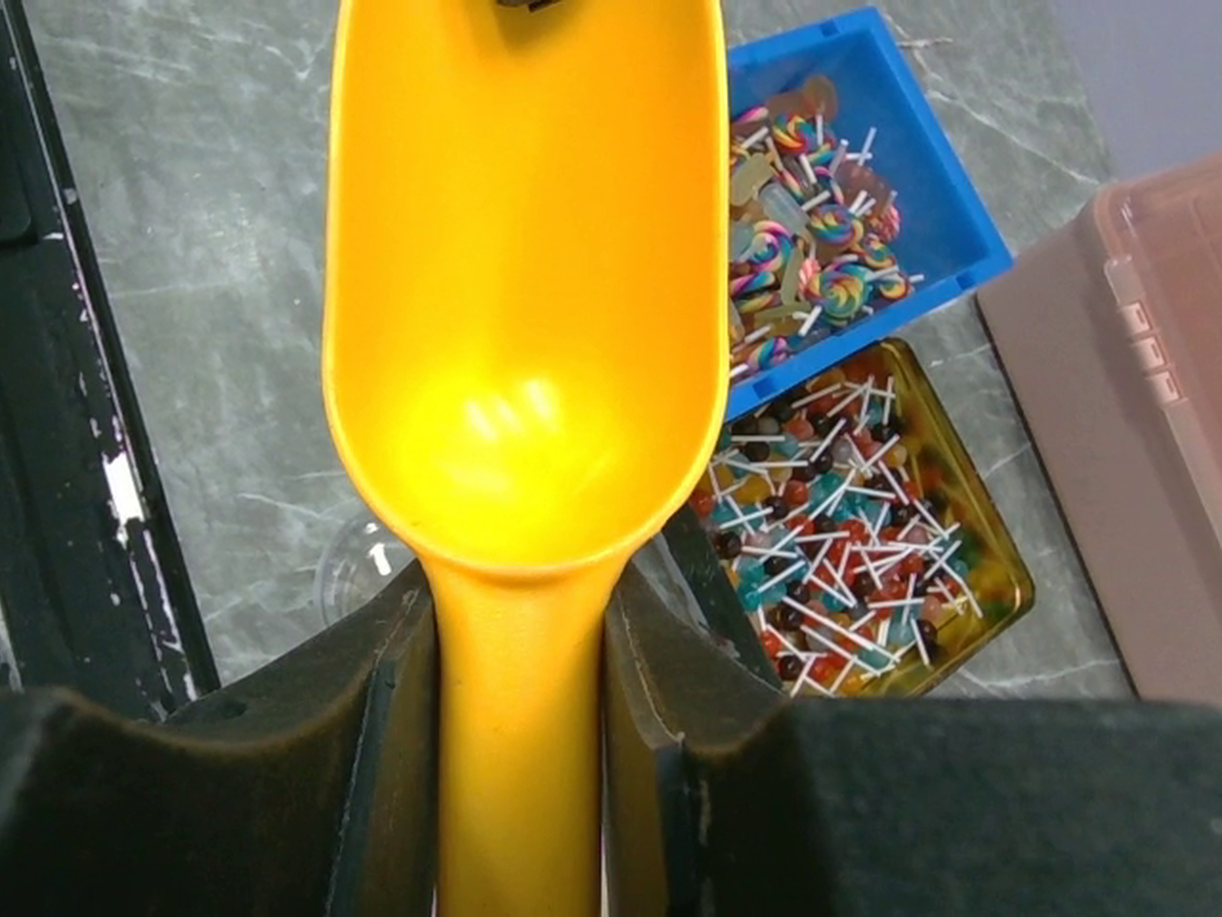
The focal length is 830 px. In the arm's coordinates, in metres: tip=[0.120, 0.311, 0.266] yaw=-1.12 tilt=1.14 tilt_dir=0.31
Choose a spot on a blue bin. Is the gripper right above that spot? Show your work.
Blue bin: pixel (951, 249)
Going straight down, the gripper lands at: (527, 558)
Error right in the image ≈ 0.272 m
Error up in the image ≈ 0.192 m
Image right, in the arm's axes = (cos(yaw), sin(yaw)) = (cos(-1.12), sin(-1.12)) = (0.436, -0.900)
Image up, in the arm's axes = (-sin(yaw), cos(yaw)) = (0.900, 0.436)
Move = error right * image right + error up * image up = 0.272 * (0.436, -0.900) + 0.192 * (0.900, 0.436) = (0.291, -0.161) m
New position = tip + move = (0.120, 0.311) + (0.291, -0.161) = (0.411, 0.150) m
Distance to move = sqrt(0.291^2 + (-0.161)^2) = 0.333 m
Lined up (within 0.02 m)? 0.333 >= 0.02, so no
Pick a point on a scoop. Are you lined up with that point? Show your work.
Scoop: pixel (524, 234)
Going straight down, the gripper lands at: (527, 558)
Error right in the image ≈ -0.007 m
Error up in the image ≈ 0.051 m
Image right, in the arm's axes = (cos(yaw), sin(yaw)) = (cos(-1.12), sin(-1.12)) = (0.436, -0.900)
Image up, in the arm's axes = (-sin(yaw), cos(yaw)) = (0.900, 0.436)
Move = error right * image right + error up * image up = -0.007 * (0.436, -0.900) + 0.051 * (0.900, 0.436) = (0.043, 0.029) m
New position = tip + move = (0.120, 0.311) + (0.043, 0.029) = (0.163, 0.340) m
Distance to move = sqrt(0.043^2 + 0.029^2) = 0.052 m
Lined up (within 0.02 m)? 0.052 >= 0.02, so no
